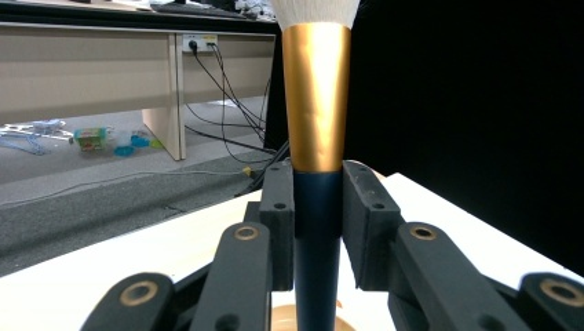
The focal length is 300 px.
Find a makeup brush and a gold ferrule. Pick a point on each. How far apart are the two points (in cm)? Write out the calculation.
Makeup brush: at (314, 21), depth: about 8.6 cm
Gold ferrule: at (314, 42), depth: about 8.5 cm
Gap across the image: about 0.7 cm
Depth gap = 8.6 - 8.5 = 0.1 cm
Straight-line distance = sqrt(gap across the image^2 + depth gap^2) = sqrt(0.7^2 + 0.1^2) = 0.7 cm
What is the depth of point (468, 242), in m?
0.397
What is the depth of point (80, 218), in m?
1.239
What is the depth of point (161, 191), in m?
1.464
